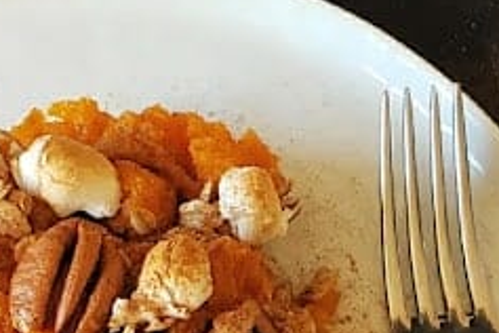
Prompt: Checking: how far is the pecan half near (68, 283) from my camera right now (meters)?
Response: The camera is 0.47 m from the pecan half near (68, 283).

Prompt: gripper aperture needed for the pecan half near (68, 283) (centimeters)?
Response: Just about 2 cm.

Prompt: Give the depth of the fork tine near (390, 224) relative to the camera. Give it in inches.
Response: I'd estimate 20 in.

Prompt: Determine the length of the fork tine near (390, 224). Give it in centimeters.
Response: Approximately 5 cm.

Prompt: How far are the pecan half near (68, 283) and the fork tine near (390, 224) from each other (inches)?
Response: Around 3 in.

